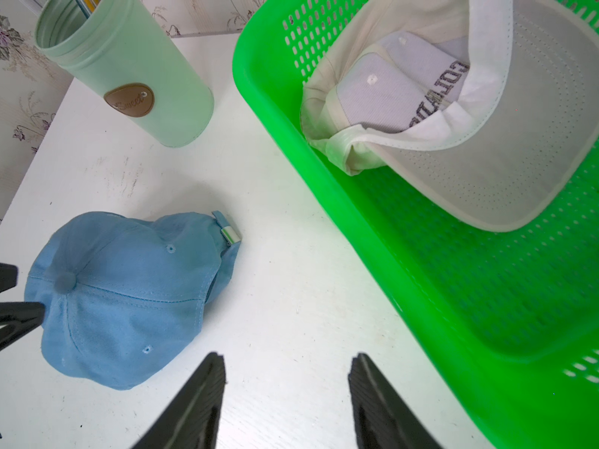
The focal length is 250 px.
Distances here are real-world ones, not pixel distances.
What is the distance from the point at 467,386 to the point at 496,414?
0.043ft

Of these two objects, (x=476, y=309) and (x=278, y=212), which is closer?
(x=476, y=309)

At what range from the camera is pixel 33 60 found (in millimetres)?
463

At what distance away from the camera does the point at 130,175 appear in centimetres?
36.5

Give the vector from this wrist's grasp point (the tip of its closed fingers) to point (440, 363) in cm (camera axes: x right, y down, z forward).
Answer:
(7.5, 1.4, 3.5)

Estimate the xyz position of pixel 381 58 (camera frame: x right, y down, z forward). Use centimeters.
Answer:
(7.1, -13.6, 22.6)

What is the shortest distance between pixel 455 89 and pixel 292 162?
163 millimetres

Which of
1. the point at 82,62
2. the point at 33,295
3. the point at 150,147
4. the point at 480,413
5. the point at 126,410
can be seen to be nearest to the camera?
the point at 480,413

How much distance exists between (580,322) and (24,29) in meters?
0.869

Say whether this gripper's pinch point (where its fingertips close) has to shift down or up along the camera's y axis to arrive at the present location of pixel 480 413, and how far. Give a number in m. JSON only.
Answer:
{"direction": "down", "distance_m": 0.030}

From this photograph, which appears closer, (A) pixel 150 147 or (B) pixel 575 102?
(B) pixel 575 102

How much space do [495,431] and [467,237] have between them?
0.141m

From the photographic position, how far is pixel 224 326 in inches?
10.36

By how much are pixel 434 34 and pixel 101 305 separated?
1.229ft

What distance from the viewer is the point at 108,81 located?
0.244 metres

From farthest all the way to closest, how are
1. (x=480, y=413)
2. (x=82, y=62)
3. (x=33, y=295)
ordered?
(x=82, y=62) > (x=33, y=295) > (x=480, y=413)

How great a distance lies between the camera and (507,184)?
20.7 cm

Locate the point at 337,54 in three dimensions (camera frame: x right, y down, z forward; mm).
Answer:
(40, -171, 274)

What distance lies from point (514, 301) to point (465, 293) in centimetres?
3.1

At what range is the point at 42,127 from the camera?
49.4cm

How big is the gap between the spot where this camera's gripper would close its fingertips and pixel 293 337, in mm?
156

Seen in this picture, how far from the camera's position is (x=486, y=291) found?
8.30 inches

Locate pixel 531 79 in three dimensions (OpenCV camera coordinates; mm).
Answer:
(186, -109, 216)

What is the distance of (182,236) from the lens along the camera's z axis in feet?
0.726

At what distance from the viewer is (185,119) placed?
31.8 cm

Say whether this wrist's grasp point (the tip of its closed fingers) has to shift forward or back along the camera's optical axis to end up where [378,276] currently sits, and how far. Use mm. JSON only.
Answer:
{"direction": "forward", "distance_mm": 56}

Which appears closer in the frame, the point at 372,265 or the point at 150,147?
the point at 372,265
